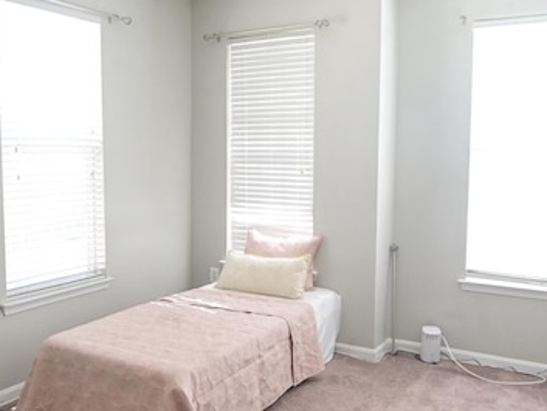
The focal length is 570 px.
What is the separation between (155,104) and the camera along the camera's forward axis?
4.24 metres

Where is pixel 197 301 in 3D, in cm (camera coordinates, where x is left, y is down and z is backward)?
(48, 61, -365)

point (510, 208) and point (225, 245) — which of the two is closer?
point (510, 208)

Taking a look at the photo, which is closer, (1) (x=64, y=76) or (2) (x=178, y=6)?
(1) (x=64, y=76)

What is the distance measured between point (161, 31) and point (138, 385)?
2.70 meters

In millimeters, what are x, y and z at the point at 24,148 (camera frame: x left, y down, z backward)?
(1433, -329, -3307)

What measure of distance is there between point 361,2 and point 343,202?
1.34m

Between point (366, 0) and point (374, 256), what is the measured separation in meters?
1.71

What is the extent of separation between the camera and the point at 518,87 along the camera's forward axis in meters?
3.67

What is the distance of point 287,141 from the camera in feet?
13.9

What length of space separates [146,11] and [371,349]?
286 centimetres

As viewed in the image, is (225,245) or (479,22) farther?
(225,245)

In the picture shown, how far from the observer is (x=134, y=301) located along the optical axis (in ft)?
13.5

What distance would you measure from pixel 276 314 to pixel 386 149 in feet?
4.52

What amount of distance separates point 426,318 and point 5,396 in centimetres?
274

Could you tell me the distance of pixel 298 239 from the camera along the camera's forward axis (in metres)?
4.12

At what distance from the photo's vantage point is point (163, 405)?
2487 mm

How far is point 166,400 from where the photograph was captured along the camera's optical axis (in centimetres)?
249

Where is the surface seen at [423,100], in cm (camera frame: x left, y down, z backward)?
(-103, -72, -395)

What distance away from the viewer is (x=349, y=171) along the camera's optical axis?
12.9ft

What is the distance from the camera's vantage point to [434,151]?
393 centimetres
